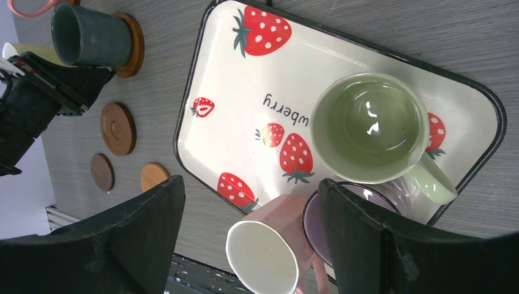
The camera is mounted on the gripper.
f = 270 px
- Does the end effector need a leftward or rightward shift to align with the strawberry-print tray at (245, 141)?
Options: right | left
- left
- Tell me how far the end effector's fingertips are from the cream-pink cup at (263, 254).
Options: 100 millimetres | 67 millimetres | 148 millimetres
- 148 millimetres
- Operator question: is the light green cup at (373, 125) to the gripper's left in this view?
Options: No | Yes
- No
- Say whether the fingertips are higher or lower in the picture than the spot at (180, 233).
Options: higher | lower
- higher
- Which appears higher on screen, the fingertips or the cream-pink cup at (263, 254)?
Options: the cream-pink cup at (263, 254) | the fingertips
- the fingertips
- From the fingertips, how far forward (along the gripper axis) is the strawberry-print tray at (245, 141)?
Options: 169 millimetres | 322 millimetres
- 169 millimetres
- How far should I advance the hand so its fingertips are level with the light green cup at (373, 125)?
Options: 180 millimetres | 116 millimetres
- 116 millimetres
